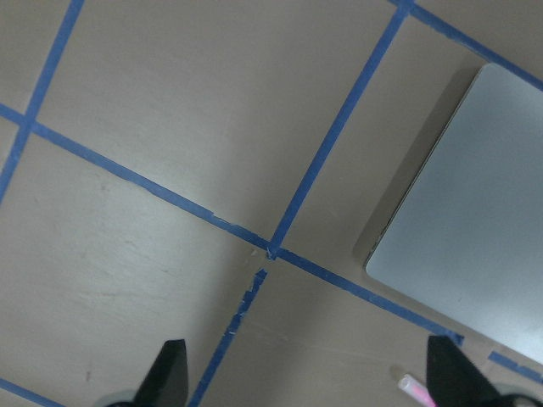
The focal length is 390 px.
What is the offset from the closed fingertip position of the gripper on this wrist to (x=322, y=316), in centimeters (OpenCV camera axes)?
(3.7, 5.6, 24.0)

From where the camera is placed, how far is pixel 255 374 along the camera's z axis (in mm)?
409

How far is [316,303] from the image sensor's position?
398mm

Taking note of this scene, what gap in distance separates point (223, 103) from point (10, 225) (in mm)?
238

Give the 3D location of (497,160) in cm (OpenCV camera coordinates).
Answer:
(21.1, -4.2, 37.0)

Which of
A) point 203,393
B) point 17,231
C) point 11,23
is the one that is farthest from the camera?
point 203,393

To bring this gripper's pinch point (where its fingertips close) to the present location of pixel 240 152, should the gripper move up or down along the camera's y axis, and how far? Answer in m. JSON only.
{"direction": "up", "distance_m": 0.108}

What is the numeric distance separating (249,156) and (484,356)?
12.65 inches

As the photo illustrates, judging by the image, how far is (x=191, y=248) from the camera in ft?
1.27

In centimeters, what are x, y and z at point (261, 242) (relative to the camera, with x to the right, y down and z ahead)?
(-1.2, 3.7, 38.6)

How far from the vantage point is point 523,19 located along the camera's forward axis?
1.168 ft

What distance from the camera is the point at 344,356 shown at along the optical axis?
0.41m

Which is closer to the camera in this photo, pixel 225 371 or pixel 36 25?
pixel 36 25

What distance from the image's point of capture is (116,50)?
1.166 ft

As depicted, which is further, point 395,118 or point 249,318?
point 249,318

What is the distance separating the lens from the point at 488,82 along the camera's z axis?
360 mm

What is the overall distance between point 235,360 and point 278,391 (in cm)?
5.7

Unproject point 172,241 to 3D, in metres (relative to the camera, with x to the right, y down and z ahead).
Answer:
(-0.099, 0.035, 0.385)

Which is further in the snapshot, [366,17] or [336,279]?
[336,279]

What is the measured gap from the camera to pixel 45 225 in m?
0.38

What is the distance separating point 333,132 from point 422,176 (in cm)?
9.5

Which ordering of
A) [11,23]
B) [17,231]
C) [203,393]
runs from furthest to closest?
[203,393] > [17,231] > [11,23]

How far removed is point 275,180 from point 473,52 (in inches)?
8.53

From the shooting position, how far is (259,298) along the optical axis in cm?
39.6

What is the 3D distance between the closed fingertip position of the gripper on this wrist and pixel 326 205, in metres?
0.23

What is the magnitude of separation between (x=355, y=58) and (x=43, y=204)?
0.33 metres

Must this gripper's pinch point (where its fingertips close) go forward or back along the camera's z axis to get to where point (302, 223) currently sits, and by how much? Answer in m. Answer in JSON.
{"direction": "forward", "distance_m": 0.224}
